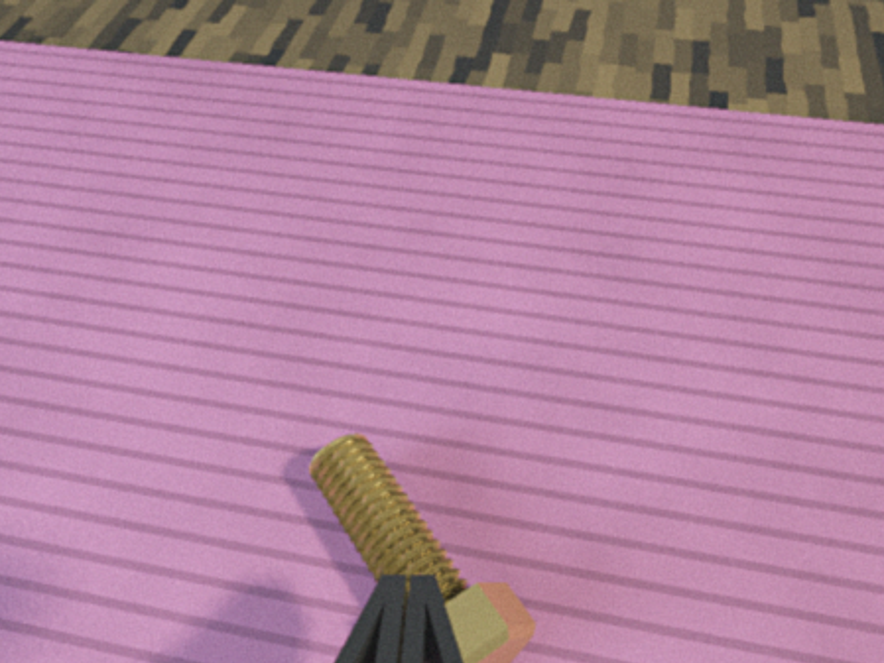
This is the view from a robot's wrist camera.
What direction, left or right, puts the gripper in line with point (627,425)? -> right
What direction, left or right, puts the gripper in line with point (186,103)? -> left
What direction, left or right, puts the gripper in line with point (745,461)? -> right
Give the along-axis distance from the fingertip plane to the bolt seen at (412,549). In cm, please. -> 4.1 centimetres
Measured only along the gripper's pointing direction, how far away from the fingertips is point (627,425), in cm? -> 9.4 centimetres
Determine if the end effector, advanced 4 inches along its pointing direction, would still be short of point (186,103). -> yes
